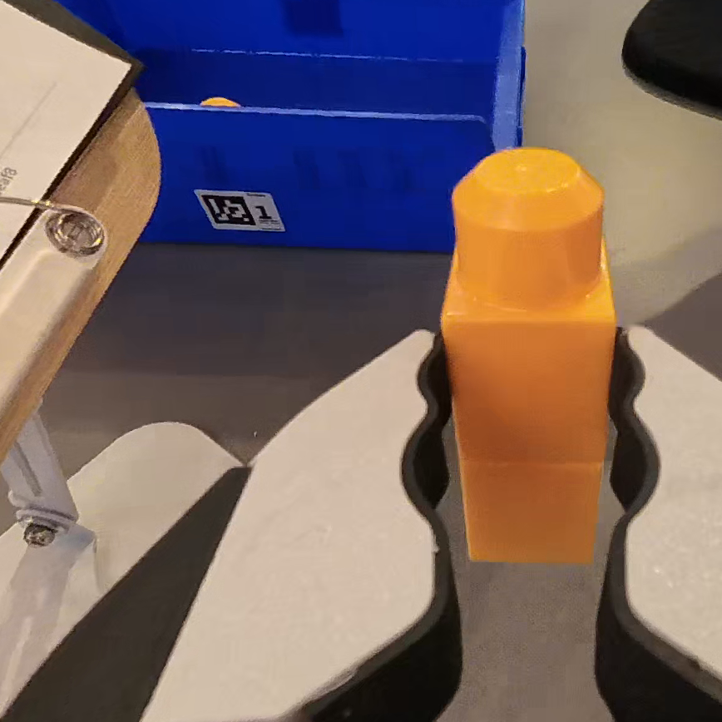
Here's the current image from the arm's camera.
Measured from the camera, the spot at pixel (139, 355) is 16 in away.
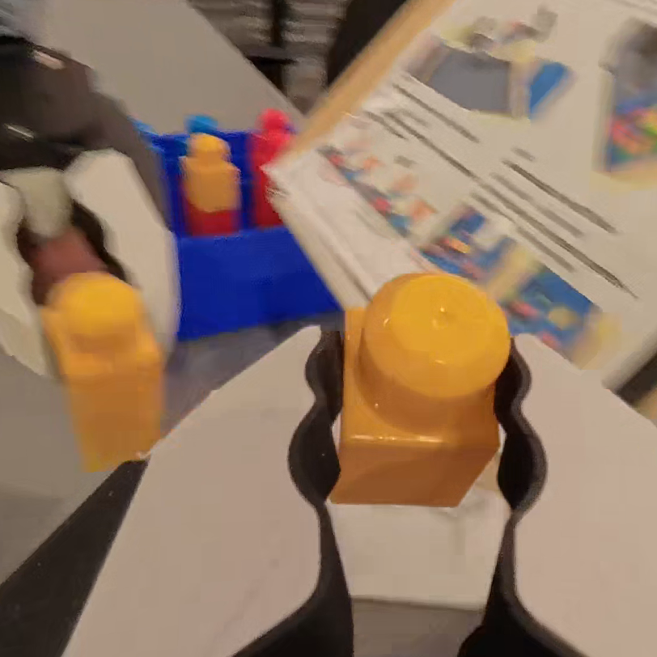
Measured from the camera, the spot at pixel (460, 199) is 13 in away.
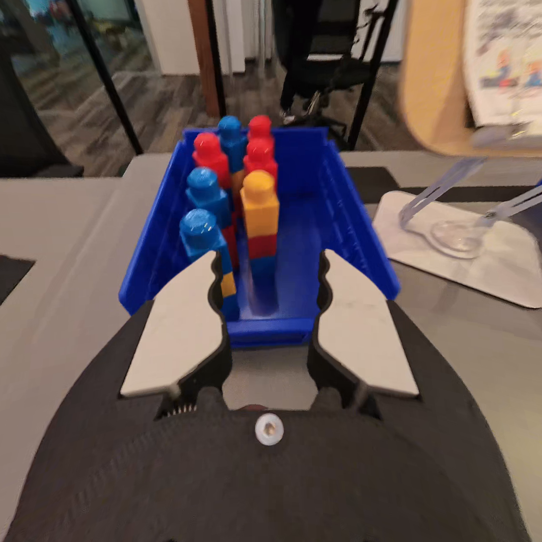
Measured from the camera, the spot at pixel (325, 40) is 66 in away.
